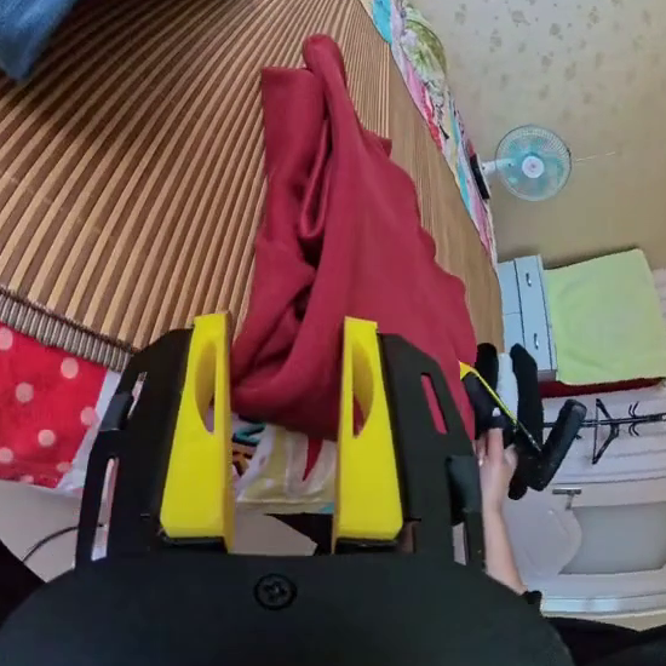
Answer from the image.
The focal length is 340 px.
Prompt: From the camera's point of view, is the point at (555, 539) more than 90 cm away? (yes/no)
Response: yes

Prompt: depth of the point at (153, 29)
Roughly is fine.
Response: Maybe 15 cm.

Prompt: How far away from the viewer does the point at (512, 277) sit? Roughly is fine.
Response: 248 cm or so.

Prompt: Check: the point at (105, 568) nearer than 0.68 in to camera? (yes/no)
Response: no

